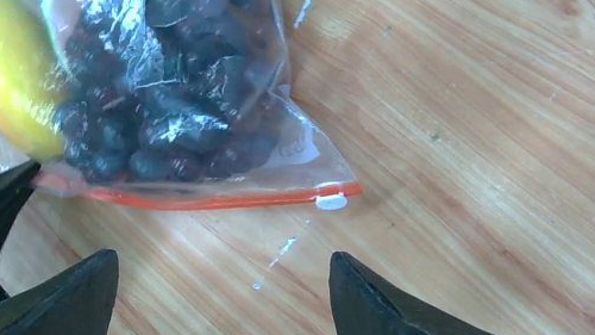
Prompt: To get the yellow fruit at (8,51) centred in the shot as soon as possible, should the camera turn right or left? Return JSON.
Response: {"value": "left"}

Prompt: Does the part of the bag at (124,45) lie within pixel columns width / 2 to width? Return JSON.
Response: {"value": "no"}

